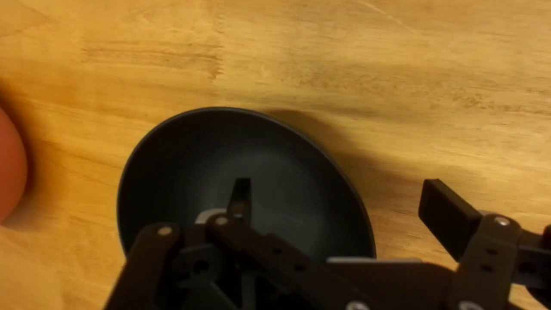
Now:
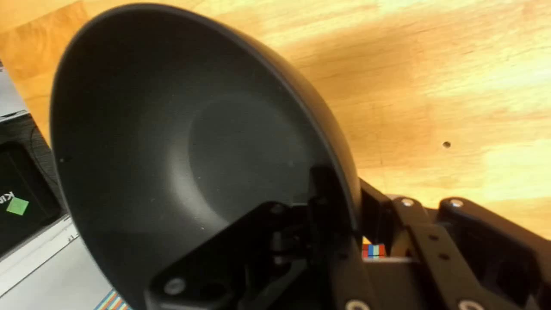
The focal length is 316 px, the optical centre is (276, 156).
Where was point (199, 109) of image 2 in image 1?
out of view
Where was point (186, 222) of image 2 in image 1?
out of view
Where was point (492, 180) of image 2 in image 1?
out of view
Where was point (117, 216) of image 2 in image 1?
out of view
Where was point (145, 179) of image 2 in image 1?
out of view
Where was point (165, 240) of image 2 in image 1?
out of view
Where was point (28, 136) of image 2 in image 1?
out of view
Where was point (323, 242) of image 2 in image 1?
on the gripper
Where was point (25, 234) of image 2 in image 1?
out of view
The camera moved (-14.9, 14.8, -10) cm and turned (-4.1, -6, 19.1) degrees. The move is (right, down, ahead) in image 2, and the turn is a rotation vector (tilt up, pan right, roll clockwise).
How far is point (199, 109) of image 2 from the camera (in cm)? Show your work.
Same point in image 1: out of view, so can't triangulate
Depth by eye ≈ 20.6 cm
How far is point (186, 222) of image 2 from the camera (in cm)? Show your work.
Same point in image 1: out of view, so can't triangulate
Depth by eye ≈ 23.5 cm
